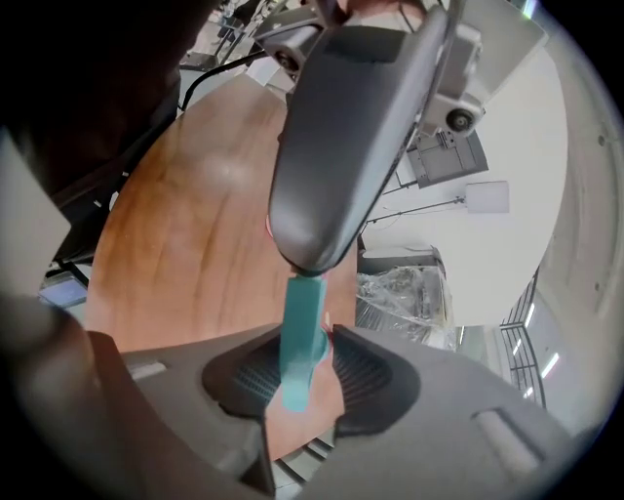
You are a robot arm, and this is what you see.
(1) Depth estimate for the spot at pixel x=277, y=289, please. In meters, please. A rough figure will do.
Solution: Close to 0.27 m.
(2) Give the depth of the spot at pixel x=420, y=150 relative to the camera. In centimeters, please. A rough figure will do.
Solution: About 93 cm from the camera.
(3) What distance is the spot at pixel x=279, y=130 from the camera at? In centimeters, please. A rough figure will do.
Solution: Roughly 33 cm from the viewpoint.
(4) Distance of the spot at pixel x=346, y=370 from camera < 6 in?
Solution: yep
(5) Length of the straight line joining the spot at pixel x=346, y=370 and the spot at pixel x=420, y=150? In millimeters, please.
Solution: Just about 1525 mm.
